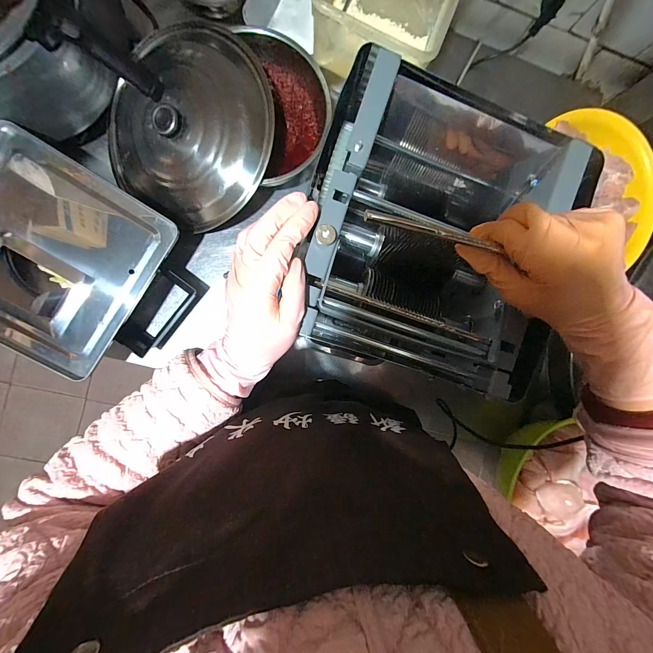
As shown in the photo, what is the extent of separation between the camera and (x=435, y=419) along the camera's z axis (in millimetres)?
693

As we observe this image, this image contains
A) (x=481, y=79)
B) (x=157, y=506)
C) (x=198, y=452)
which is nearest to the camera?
(x=157, y=506)

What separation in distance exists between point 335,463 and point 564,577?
0.431 feet

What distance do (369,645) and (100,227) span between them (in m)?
1.46

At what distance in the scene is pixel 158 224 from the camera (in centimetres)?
46.1

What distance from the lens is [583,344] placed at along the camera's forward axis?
0.801 feet

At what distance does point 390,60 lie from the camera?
0.901 feet

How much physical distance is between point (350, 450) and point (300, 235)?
18.0 centimetres

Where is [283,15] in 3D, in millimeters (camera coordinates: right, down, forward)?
(-81, -584, 556)

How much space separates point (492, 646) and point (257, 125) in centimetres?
60.2

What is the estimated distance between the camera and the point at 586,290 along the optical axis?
0.708 feet

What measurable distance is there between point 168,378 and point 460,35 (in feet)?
2.79

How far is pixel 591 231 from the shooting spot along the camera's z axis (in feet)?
0.67

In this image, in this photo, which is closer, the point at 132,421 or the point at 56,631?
the point at 56,631

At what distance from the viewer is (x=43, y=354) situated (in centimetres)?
45.4

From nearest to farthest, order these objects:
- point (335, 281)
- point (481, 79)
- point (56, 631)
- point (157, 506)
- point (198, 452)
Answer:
point (56, 631), point (157, 506), point (198, 452), point (335, 281), point (481, 79)

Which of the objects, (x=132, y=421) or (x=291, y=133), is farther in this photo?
(x=291, y=133)

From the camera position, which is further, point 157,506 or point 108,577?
point 157,506

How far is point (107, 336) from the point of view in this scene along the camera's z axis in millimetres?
460

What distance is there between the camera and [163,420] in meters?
0.26

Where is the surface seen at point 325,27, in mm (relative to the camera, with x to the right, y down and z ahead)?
(-2, -436, 431)

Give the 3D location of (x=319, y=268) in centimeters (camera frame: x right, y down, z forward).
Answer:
(-0.7, -5.6, 28.8)

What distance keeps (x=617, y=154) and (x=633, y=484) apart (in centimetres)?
64.0
